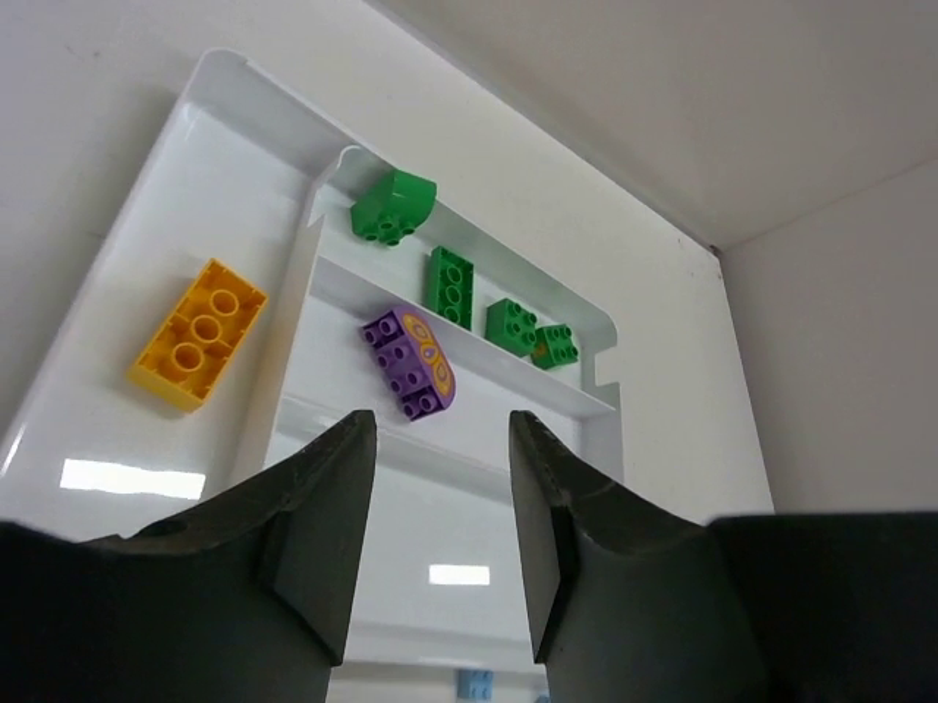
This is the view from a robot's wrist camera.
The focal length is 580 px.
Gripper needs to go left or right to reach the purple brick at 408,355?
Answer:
Left
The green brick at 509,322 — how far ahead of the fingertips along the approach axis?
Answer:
19.1 centimeters
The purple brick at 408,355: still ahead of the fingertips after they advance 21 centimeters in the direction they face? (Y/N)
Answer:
N
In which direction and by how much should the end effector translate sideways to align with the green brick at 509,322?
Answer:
Right: 3.2 centimeters
